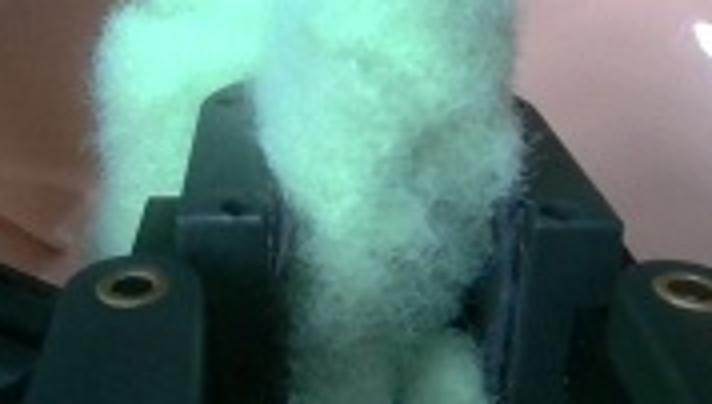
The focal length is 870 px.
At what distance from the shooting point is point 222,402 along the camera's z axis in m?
0.08

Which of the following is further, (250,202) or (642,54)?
(642,54)

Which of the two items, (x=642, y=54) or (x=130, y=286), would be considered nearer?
(x=130, y=286)

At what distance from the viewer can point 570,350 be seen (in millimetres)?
81

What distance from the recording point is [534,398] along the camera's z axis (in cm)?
8.2

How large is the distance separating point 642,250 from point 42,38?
0.14 metres

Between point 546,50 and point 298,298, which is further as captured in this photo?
point 546,50

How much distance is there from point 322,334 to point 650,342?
0.091ft

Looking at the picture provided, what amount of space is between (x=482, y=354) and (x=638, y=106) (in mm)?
142

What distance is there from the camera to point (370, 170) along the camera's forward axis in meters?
0.08

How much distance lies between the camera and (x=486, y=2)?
8.0 centimetres

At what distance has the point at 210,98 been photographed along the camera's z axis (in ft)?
0.29

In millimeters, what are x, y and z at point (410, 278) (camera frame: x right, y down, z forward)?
(5, 7, 80)

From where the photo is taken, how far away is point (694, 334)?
0.07 m

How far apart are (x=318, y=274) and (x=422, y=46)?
0.073 feet

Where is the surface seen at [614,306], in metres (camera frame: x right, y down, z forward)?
(0.021, 0.008, 0.075)

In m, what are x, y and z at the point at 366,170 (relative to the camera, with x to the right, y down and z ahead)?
(0.001, -0.003, 0.076)

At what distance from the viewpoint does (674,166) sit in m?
0.20

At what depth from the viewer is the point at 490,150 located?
0.266ft

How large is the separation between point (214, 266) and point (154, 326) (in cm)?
1.1
